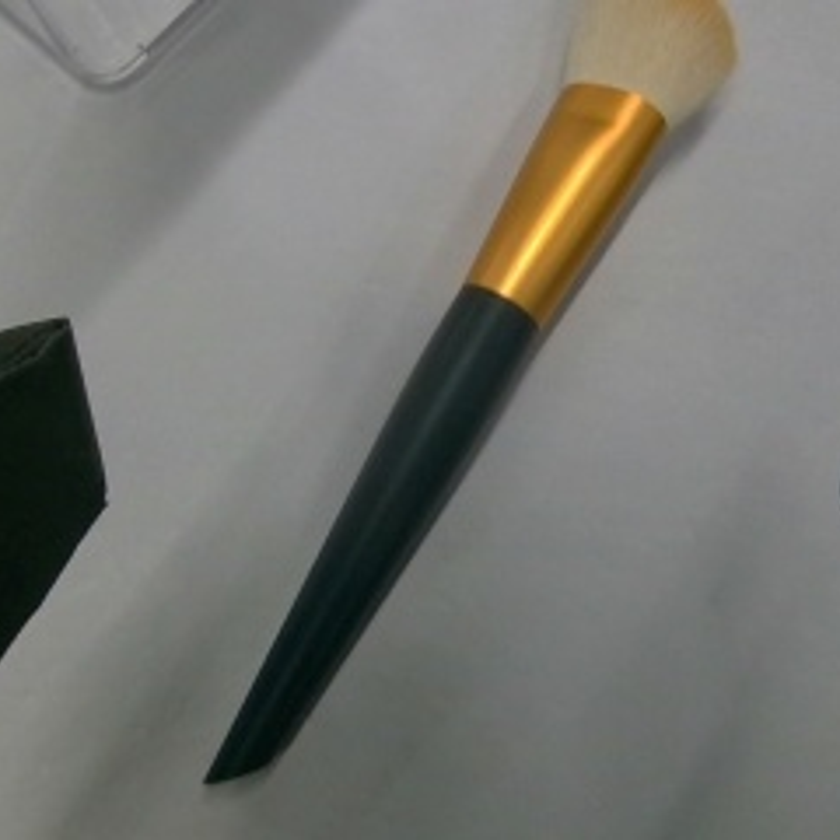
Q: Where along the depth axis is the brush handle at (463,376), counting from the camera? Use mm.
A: 136mm
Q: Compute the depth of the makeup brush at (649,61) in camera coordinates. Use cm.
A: 14cm
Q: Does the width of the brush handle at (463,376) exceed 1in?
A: no
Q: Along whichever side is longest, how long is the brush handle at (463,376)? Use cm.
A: 10cm
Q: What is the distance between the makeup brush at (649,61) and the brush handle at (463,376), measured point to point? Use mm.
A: 71mm
